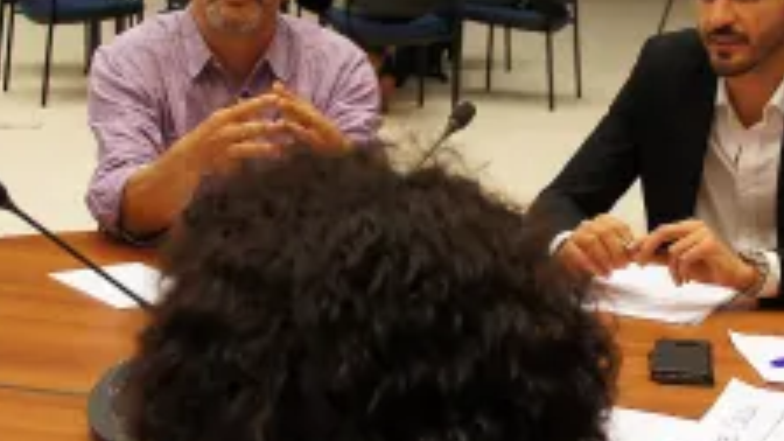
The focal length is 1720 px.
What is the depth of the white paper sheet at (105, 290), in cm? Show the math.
Edge pixels: (53, 280), (160, 271)
Real span ≈ 15.7 cm
Apparent span = √((160 − 53)² + (280 − 271)²) = 107 px
Depth = focal length × real span ÷ apparent span = 1720 × 15.7 ÷ 107 = 252.4 cm
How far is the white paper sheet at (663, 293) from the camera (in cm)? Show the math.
Edge pixels: (593, 281), (732, 303)
Real span ≈ 20.5 cm
Apparent span = √((732 − 593)² + (303 − 281)²) = 141 px
Depth = focal length × real span ÷ apparent span = 1720 × 20.5 ÷ 141 = 250.1 cm
